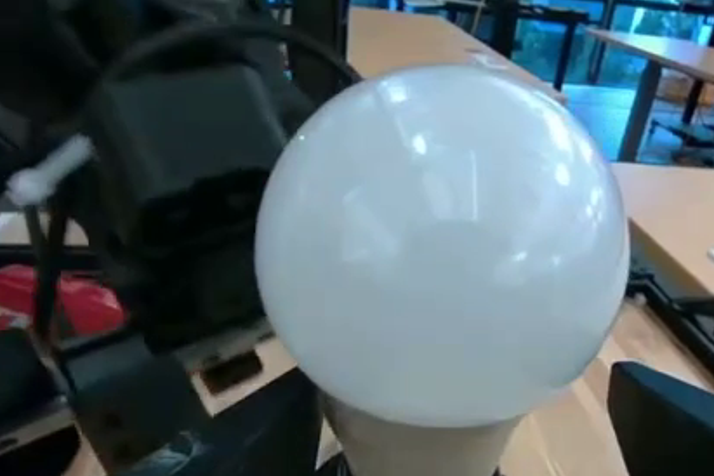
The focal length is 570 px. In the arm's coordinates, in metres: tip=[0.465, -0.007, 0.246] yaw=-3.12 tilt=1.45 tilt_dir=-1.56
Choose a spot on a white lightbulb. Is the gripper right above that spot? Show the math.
White lightbulb: at (445, 244)
Spot straight below the gripper: (489, 385)
Offset right in the picture ≈ -0.012 m
Offset up in the picture ≈ -0.019 m (measured parallel to the ground, though from here the point appears above the landing spot)
Picture right, in the arm's axes = (cos(yaw), sin(yaw)) = (cos(-3.12), sin(-3.12)) = (-1.000, -0.022)
Picture up, in the arm's axes = (-sin(yaw), cos(yaw)) = (0.022, -1.000)
Move = offset right × picture right + offset up × picture up = -0.012 × (-1.000, -0.022) + (-0.019) × (0.022, -1.000) = (0.012, 0.019) m
New position = tip + move = (0.465, -0.007) + (0.012, 0.019) = (0.477, 0.012) m
Length of the move = √(0.012² + 0.019²) = 0.022 m
Lined up (within 0.02 m)? 0.022 ≥ 0.02, so no
